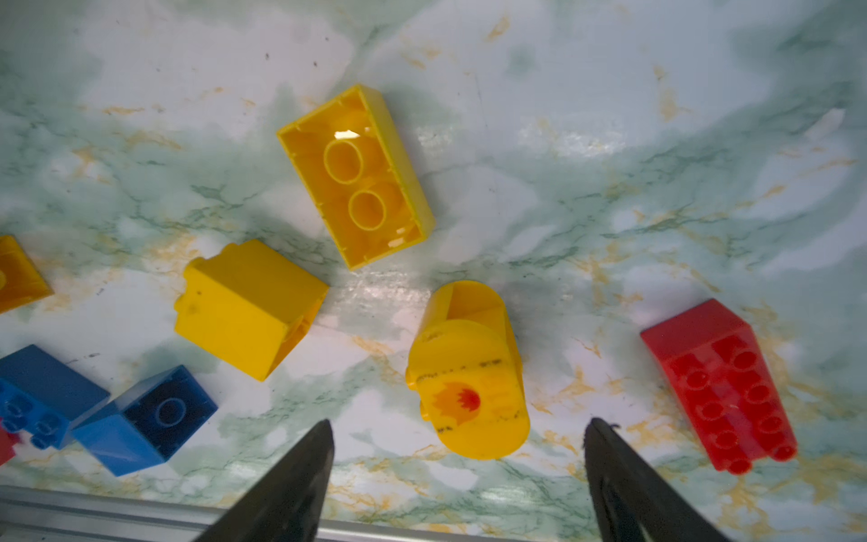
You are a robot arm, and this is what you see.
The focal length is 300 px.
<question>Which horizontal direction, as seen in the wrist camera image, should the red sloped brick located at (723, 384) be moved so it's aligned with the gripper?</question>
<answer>Left.</answer>
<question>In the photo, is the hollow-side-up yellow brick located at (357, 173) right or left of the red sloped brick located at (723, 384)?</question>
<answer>Left.</answer>
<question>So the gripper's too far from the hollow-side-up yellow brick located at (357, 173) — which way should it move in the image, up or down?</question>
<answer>Up.</answer>
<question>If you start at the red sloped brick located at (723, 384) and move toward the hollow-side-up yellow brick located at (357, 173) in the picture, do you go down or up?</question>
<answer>Up.</answer>
